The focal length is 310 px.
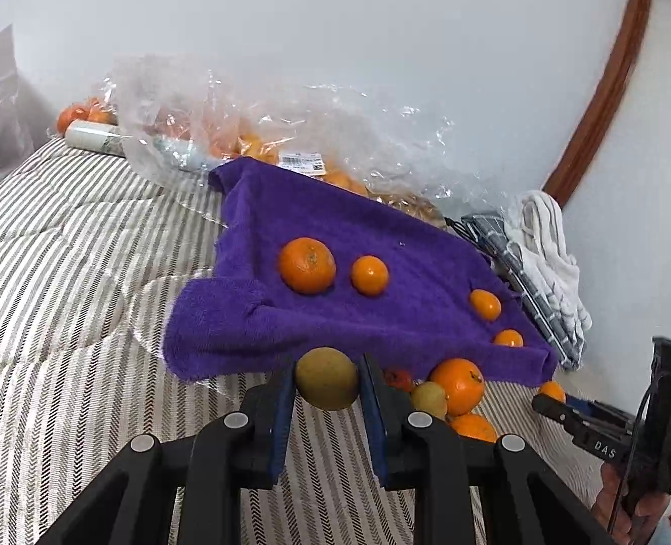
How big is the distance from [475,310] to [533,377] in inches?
4.09

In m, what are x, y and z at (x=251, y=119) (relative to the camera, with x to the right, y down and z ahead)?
(-0.102, -0.190, 0.342)

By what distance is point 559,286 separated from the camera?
410 mm

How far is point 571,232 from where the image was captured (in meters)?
0.619

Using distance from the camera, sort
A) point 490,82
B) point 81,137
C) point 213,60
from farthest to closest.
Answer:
1. point 490,82
2. point 213,60
3. point 81,137

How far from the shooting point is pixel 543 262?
0.432 m

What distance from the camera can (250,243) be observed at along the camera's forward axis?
0.190m

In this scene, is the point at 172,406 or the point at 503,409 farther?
the point at 503,409

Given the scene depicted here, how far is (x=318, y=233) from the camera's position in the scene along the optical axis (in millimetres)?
301

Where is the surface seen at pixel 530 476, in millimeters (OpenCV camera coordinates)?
(46, 47, 50)

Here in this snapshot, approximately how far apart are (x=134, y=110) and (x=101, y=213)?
13.7 centimetres

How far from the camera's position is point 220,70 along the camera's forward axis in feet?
1.113

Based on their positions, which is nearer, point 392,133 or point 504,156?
point 392,133

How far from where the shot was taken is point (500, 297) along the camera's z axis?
0.350 meters

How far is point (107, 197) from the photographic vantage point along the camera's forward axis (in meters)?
0.204

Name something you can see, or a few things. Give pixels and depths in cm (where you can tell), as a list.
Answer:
- purple towel (383, 253)
- yellow-green fruit (326, 377): 10.2 cm

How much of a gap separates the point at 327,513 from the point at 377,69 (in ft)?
1.687

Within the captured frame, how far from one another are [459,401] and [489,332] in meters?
0.160
